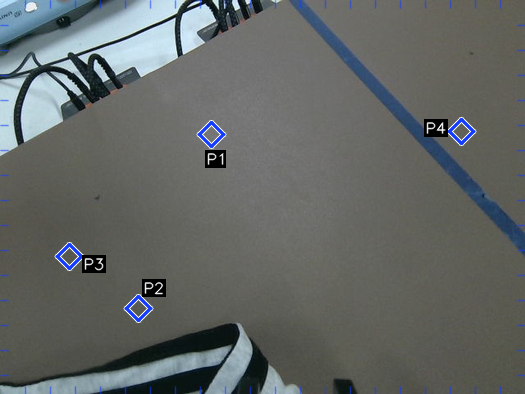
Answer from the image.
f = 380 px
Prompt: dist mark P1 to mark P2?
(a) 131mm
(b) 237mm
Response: a

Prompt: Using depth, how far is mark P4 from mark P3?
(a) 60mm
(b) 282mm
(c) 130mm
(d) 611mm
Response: b

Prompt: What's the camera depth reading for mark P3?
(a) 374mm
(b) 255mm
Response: b

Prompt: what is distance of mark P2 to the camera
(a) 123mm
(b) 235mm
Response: b

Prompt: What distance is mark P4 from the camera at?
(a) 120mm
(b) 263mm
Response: b

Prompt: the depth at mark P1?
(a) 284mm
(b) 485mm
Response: a

